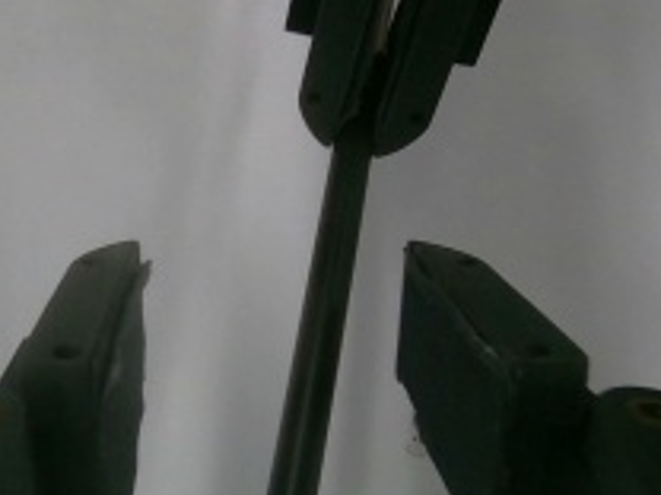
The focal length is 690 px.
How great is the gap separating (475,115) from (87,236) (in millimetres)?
112

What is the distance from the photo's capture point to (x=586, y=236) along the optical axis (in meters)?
0.20

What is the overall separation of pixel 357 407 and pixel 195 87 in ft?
0.32

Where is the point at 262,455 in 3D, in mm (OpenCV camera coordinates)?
(-17, 49, 163)

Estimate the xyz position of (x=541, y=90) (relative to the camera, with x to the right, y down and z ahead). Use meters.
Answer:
(0.058, -0.045, 0.209)

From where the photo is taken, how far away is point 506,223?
7.61 inches

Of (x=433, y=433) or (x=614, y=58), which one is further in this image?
(x=614, y=58)

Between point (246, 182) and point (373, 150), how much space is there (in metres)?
0.06

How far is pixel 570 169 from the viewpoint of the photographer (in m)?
0.20

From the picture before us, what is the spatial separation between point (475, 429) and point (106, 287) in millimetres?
48

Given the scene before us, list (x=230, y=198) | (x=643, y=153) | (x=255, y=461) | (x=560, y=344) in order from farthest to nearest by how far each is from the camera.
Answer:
(x=643, y=153) > (x=230, y=198) > (x=255, y=461) > (x=560, y=344)

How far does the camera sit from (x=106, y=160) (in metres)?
0.18

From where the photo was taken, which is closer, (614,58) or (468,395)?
(468,395)

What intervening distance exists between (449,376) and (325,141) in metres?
0.06

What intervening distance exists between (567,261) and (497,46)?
2.63 inches

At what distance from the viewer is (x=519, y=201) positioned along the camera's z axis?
0.643 feet

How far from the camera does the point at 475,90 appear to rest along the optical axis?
0.21m

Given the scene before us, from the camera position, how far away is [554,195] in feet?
0.65

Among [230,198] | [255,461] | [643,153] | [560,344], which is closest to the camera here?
[560,344]

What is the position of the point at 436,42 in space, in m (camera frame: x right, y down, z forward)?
(0.017, -0.034, 0.120)

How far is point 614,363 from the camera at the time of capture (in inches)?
7.27

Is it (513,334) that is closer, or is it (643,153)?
(513,334)

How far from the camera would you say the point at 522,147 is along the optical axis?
20.2 centimetres
